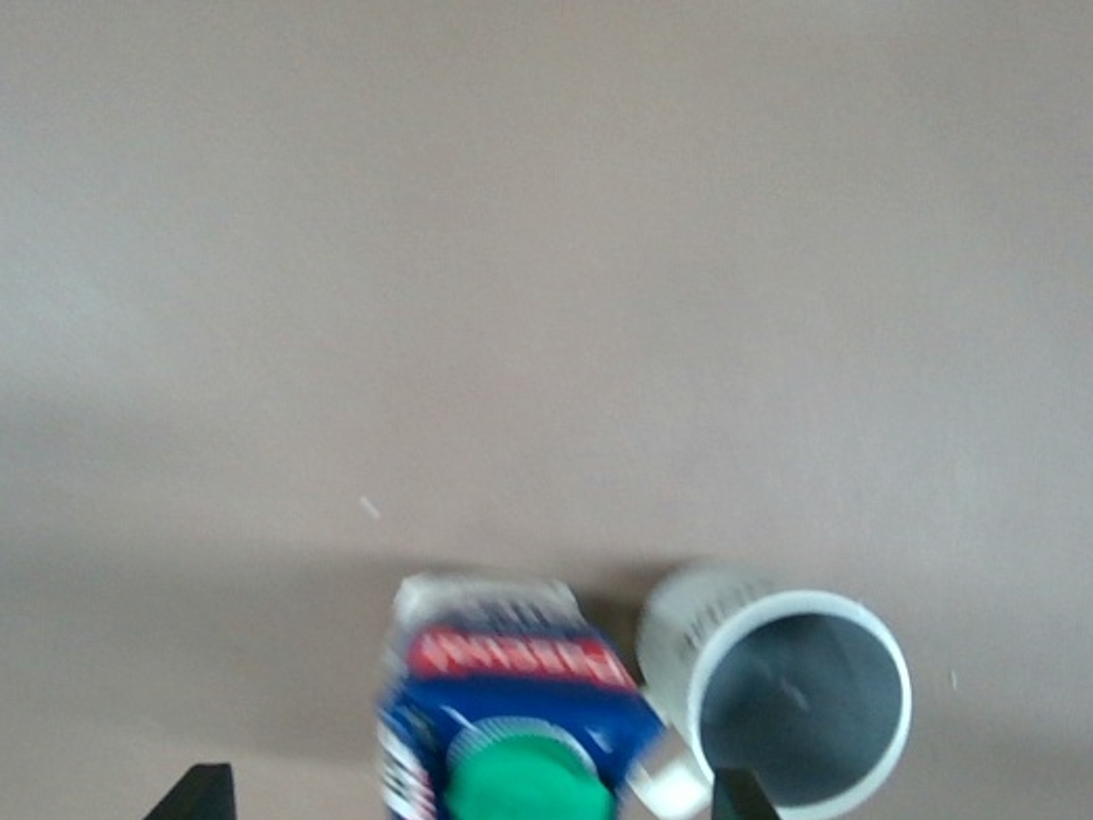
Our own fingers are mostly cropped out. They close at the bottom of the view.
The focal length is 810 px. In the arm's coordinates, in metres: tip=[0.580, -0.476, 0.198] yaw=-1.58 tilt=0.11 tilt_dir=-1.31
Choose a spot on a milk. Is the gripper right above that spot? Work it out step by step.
Milk: at (514, 802)
Spot straight below the gripper: (464, 730)
Gap right in the picture ≈ 0.012 m
Gap up in the picture ≈ -0.017 m
Picture right, in the arm's axes = (cos(yaw), sin(yaw)) = (cos(-1.58), sin(-1.58)) = (-0.009, -1.000)
Picture up, in the arm's axes = (-sin(yaw), cos(yaw)) = (1.000, -0.009)
Move = gap right × picture right + gap up × picture up = 0.012 × (-0.009, -1.000) + (-0.017) × (1.000, -0.009) = (-0.017, -0.012) m
New position = tip + move = (0.580, -0.476) + (-0.017, -0.012) = (0.563, -0.488) m
Distance to move = √((-0.017)² + (-0.012)²) = 0.021 m
Lined up (within 0.02 m)? 0.021 ≥ 0.02, so no
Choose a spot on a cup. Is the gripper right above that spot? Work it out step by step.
Cup: at (799, 700)
Spot straight below the gripper: (464, 730)
Gap right in the picture ≈ 0.144 m
Gap up in the picture ≈ -0.031 m (measured in the arm's xy plane; from this camera angle, the point appears above the landing spot)
Picture right, in the arm's axes = (cos(yaw), sin(yaw)) = (cos(-1.58), sin(-1.58)) = (-0.009, -1.000)
Picture up, in the arm's axes = (-sin(yaw), cos(yaw)) = (1.000, -0.009)
Move = gap right × picture right + gap up × picture up = 0.144 × (-0.009, -1.000) + (-0.031) × (1.000, -0.009) = (-0.032, -0.144) m
New position = tip + move = (0.580, -0.476) + (-0.032, -0.144) = (0.548, -0.620) m
Distance to move = √((-0.032)² + (-0.144)²) = 0.148 m
Lined up (within 0.02 m)? 0.148 ≥ 0.02, so no
